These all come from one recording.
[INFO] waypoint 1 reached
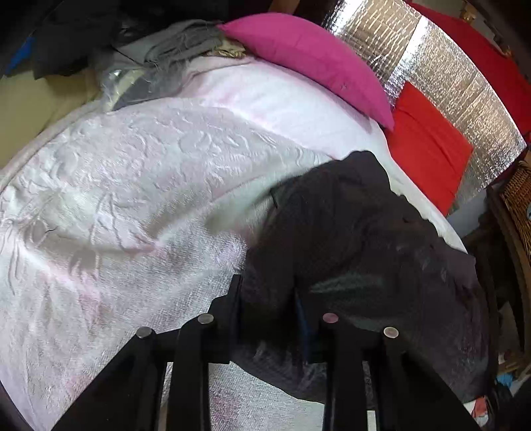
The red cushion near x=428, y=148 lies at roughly 19.3 inches from the camera.
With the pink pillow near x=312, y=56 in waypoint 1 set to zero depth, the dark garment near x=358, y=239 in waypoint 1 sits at -4.7 inches.
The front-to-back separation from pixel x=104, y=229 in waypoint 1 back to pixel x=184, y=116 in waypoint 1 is 5.3 inches.
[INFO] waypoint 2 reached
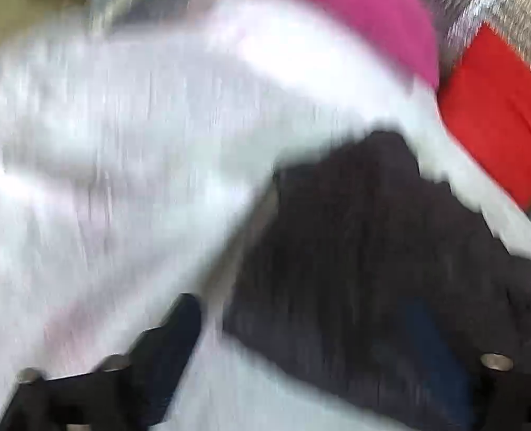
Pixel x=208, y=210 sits 9.6 inches from the camera.
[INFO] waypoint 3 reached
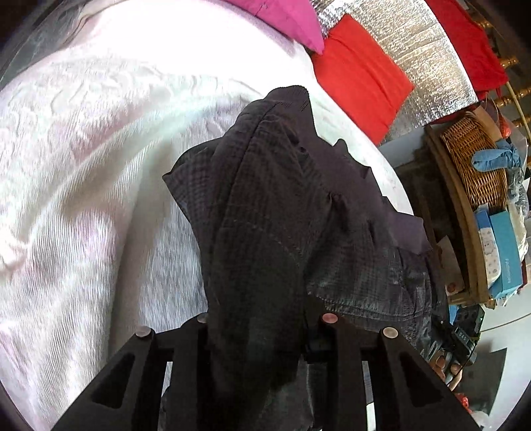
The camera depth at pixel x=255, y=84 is 10.2 inches.
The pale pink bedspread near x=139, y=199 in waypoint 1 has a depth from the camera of 6.4 inches.
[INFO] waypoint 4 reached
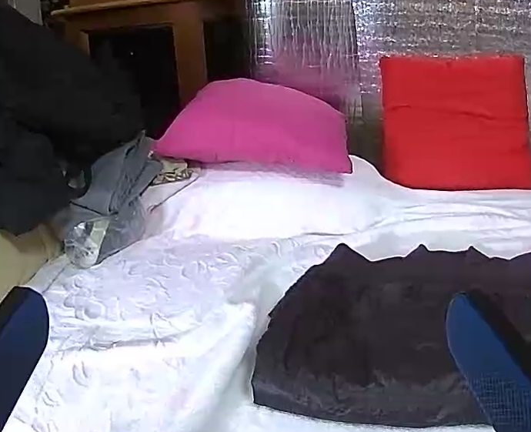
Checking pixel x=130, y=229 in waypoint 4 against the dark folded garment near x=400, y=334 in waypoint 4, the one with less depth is the dark folded garment near x=400, y=334 in waypoint 4.
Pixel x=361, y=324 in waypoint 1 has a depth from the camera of 4.4 inches.
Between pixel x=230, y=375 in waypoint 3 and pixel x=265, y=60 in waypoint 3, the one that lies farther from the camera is pixel x=265, y=60 in waypoint 3.
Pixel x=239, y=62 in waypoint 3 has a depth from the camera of 9.6 inches.
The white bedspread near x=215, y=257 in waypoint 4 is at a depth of 32.7 inches.
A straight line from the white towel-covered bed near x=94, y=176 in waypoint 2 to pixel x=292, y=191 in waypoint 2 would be 6.6 inches long.
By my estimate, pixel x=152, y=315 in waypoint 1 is 4.4 inches from the camera.
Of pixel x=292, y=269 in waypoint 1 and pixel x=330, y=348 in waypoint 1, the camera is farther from pixel x=292, y=269 in waypoint 1.
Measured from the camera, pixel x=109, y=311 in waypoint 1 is 4.0 inches away.
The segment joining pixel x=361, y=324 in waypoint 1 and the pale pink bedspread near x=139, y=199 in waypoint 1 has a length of 8.1 inches.
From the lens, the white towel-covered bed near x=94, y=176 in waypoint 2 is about 9.0 inches away.
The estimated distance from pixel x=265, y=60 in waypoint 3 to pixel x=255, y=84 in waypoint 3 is 2.4 inches.
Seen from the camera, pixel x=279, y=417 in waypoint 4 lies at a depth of 19.5 inches.
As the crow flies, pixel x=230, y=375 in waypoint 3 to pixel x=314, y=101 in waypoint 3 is 17.4 inches.
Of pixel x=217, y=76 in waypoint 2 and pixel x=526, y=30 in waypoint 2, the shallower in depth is pixel x=217, y=76 in waypoint 2.
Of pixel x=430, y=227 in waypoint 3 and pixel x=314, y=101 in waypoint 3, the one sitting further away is pixel x=430, y=227 in waypoint 3.
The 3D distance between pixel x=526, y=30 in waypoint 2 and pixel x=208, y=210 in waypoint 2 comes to 37.5 inches.
